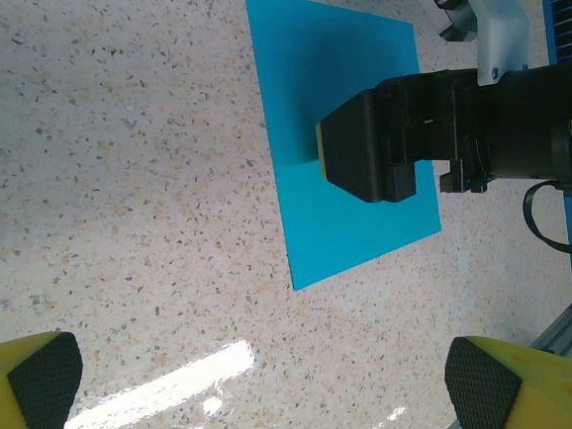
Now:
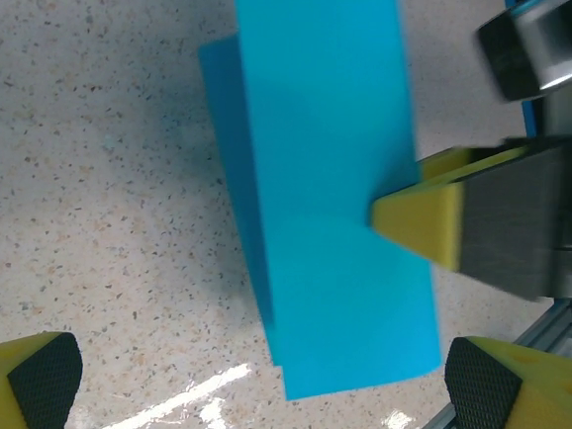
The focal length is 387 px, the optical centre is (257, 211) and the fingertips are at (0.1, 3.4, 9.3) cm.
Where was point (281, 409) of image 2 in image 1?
[308, 412]
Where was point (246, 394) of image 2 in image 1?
[273, 397]
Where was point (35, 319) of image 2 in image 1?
[47, 315]
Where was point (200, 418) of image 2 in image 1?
[225, 423]
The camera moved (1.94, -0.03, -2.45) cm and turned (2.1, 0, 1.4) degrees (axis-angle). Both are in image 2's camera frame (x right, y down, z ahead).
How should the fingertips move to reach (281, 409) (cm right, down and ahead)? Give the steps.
Same point in image 1: (308, 412)
Lens distortion: small
Without the rotation = (308, 412) rotated by (-2.1, 0, -1.4) degrees = (314, 429)
Disparity in x = 314 - 281 = 33 px
Pixels from centre = 314 - 257 = 57 px
Depth = (focal length · move right - pixels from centre · move ahead) / disparity = (387 · 1.94 - 57 · (-2.45)) / 33 = (750.78 - (-139.65)) / 33 = 890.43 / 33 = 27.0 cm
Right of the camera ≈ 1.7 cm
Down from the camera ≈ 14.0 cm
From the fingertips = (right, down, depth) - fingertips = (1.7, 14.0, 27.0) - (0.1, 3.4, 9.3) = (1.6, 10.6, 17.7) cm
Would closing now pinch that exact spot? no
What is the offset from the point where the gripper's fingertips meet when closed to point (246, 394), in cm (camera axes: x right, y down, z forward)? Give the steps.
Same point in image 1: (273, 397)
Lens distortion: small
Without the rotation = (273, 397) rotated by (-2.1, 0, -1.4) degrees = (278, 414)
Disparity in x = 278 - 246 = 32 px
Pixels from centre = 278 - 257 = 21 px
Depth = (focal length · move right - pixels from centre · move ahead) / disparity = (387 · 1.94 - 21 · (-2.45)) / 32 = (750.78 - (-51.45)) / 32 = 802.23 / 32 = 25.1 cm
Right of the camera = (x - centre x) · depth / focal length = (246 - 257) · 25.1 / 387 = -0.7 cm
Down from the camera = (y - centre y) · depth / focal length = (394 - 211) · 25.1 / 387 = 11.9 cm
From the fingertips = (right, down, depth) - fingertips = (-0.7, 11.9, 25.1) - (0.1, 3.4, 9.3) = (-0.8, 8.5, 15.8) cm
Would closing now pinch that exact spot? no
